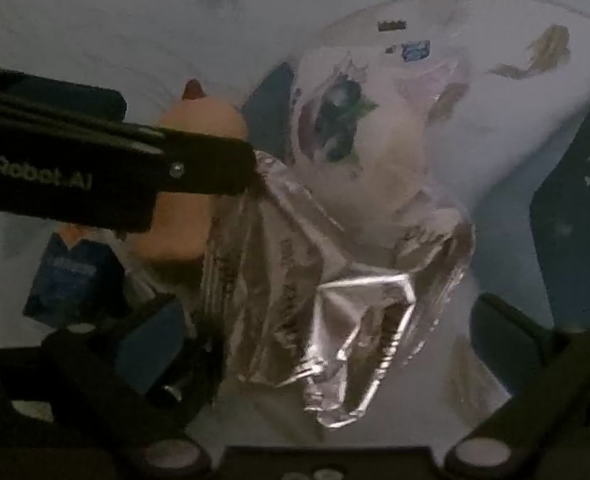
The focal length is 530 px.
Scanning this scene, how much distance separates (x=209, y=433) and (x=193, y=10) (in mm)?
243

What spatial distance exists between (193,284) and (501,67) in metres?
0.175

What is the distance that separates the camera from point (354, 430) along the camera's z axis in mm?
188

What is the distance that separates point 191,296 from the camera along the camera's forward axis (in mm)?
204

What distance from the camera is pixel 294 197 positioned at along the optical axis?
173 mm

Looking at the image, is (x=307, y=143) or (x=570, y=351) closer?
(x=570, y=351)

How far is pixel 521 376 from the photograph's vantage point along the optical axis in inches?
4.13

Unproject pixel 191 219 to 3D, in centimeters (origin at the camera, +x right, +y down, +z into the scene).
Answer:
(-3.8, -0.7, 19.3)

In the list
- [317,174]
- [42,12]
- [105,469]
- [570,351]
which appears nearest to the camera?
[105,469]

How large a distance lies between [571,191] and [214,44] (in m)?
0.206

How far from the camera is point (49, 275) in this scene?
0.230 m

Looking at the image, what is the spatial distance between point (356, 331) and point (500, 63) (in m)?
0.168

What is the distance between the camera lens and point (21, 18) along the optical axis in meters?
0.356

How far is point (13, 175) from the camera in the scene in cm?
11.3

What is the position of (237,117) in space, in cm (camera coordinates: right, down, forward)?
(-2.4, -5.0, 21.4)

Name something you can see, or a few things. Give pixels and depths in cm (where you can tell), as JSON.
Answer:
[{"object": "snack packet", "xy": [342, 231]}, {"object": "small blue carton", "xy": [71, 282], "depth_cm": 22.5}]

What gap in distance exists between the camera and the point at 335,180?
0.597 ft

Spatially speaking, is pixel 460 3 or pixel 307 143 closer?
pixel 307 143
